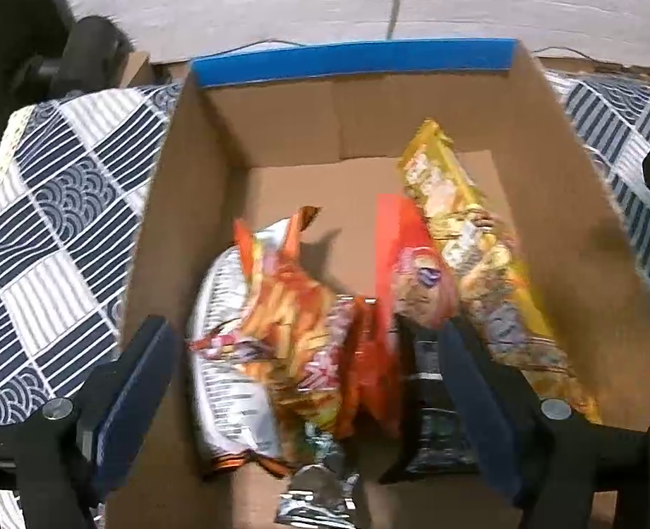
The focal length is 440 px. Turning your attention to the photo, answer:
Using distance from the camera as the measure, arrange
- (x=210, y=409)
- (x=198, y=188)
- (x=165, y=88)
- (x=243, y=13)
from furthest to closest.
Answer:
(x=243, y=13)
(x=165, y=88)
(x=198, y=188)
(x=210, y=409)

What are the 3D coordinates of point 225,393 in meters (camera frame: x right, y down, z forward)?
(-0.047, 0.063, 0.200)

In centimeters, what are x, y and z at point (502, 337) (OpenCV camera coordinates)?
(9.0, 3.9, 20.5)

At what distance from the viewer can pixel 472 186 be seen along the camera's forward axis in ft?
0.796

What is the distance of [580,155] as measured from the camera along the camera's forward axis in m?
0.194

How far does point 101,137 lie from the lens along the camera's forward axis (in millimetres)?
358

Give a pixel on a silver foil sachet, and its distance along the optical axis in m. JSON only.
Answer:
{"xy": [322, 496], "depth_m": 0.208}

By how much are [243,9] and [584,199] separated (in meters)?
0.806

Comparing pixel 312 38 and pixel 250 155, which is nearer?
pixel 250 155

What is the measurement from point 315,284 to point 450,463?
0.352 ft

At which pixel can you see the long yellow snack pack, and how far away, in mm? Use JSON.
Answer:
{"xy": [485, 253], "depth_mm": 223}

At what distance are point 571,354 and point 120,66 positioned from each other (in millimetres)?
941

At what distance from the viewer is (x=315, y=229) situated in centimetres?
31.3

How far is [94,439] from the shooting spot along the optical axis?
0.225 ft

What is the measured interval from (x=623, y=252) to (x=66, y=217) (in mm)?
399

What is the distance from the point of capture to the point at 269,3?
2.462 feet

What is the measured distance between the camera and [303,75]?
262 mm

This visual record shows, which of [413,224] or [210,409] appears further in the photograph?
[413,224]

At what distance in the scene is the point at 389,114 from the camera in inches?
11.58
